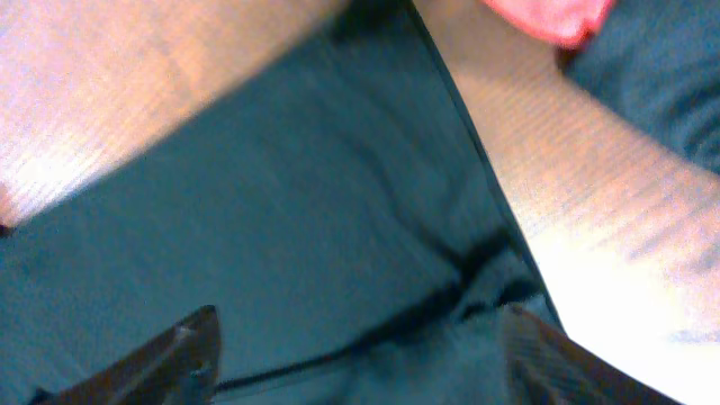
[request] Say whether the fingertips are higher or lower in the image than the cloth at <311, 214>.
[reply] In the image, the fingertips appear lower than the cloth at <311, 214>.
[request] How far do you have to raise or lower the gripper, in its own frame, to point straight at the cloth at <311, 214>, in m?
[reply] Move 0.031 m down.
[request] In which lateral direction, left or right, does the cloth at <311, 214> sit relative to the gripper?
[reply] Left, I think.
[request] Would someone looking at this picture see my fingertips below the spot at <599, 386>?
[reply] No.
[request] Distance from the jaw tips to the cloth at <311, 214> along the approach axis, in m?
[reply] The cloth at <311, 214> is 0.132 m ahead.
